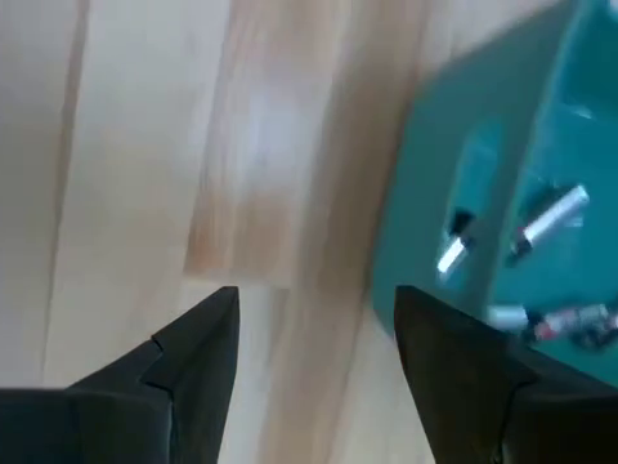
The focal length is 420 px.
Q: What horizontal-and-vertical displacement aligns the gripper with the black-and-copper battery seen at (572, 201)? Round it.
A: 5 inches to the right / 0 inches up.
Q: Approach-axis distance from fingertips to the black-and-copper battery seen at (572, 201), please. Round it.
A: Approximately 3 inches.
